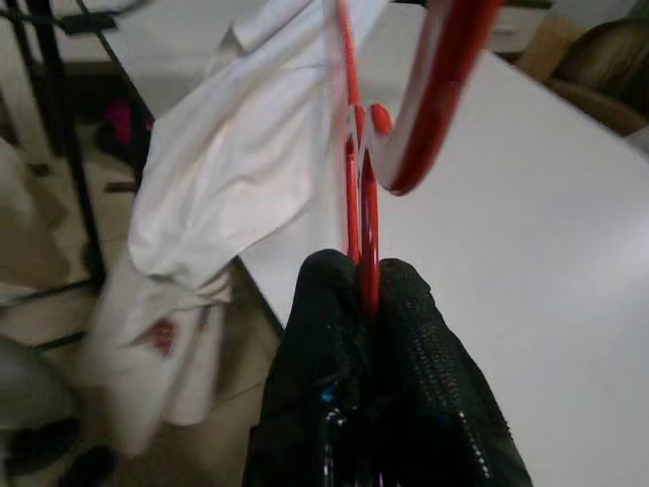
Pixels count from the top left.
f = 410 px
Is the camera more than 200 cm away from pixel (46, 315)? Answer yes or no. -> No.
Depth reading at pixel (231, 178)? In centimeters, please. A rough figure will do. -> Around 30 cm.
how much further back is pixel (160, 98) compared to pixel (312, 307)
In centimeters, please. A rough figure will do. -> That's about 33 cm.
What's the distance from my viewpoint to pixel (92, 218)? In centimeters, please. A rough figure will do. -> 76 cm.
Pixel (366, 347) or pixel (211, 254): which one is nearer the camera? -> Pixel (366, 347), I think.
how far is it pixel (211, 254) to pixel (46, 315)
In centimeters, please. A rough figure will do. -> About 79 cm.
